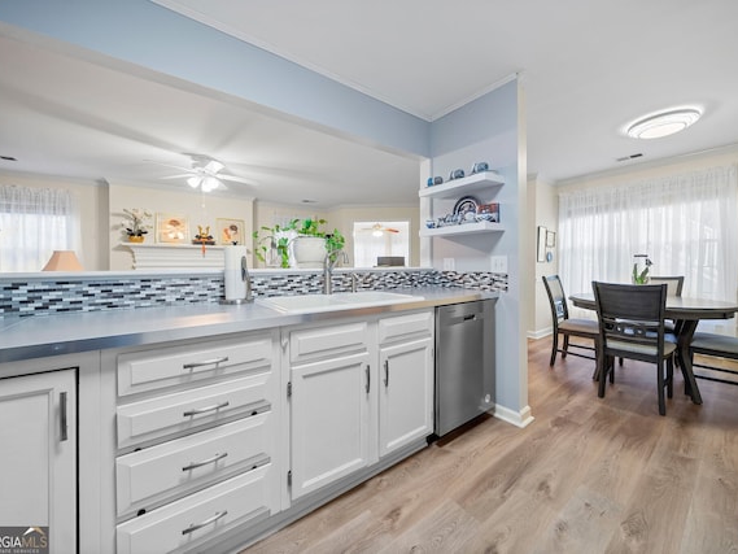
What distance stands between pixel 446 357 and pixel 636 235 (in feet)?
12.8

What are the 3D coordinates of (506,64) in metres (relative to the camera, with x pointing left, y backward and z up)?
(-0.90, -1.90, 1.37)

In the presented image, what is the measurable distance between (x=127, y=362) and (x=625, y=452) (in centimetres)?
241

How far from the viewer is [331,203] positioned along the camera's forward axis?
682 cm

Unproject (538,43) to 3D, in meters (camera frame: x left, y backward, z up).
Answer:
(-1.01, -1.73, 1.38)

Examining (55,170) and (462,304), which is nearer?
(462,304)

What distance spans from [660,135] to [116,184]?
271 inches

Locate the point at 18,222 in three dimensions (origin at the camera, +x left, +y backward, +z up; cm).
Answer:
(476, -431, 74)

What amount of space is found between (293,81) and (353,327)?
62.0 inches

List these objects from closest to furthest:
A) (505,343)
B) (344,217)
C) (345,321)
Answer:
(345,321), (505,343), (344,217)

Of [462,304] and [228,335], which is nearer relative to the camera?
[228,335]

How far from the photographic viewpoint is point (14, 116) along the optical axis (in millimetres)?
2857

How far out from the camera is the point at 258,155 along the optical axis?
386 centimetres

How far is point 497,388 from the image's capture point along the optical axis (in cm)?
208

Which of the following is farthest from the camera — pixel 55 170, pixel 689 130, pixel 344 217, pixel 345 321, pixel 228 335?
pixel 344 217

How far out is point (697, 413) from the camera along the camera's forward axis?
79.7 inches

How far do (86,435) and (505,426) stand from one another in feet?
6.83

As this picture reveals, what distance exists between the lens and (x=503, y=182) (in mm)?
2013

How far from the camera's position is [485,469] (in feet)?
5.08

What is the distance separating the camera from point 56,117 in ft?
9.42

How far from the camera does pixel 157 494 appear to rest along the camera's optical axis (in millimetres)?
973

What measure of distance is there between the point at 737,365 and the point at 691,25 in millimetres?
3349

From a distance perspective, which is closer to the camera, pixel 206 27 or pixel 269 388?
pixel 269 388
